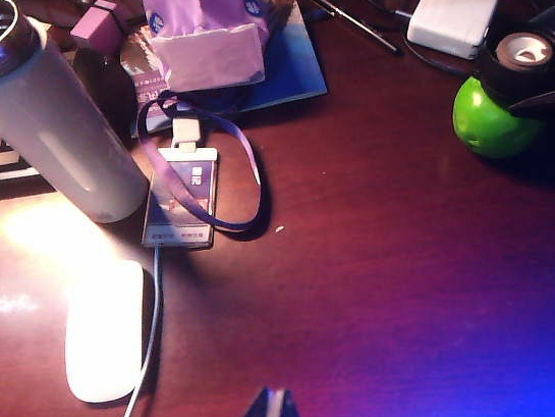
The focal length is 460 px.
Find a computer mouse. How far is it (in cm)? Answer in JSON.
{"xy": [105, 304], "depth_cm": 37.9}
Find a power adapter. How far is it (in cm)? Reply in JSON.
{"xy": [451, 16], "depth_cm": 49.4}
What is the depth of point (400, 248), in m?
0.405
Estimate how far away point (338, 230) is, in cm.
41.6
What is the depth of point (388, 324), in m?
0.375
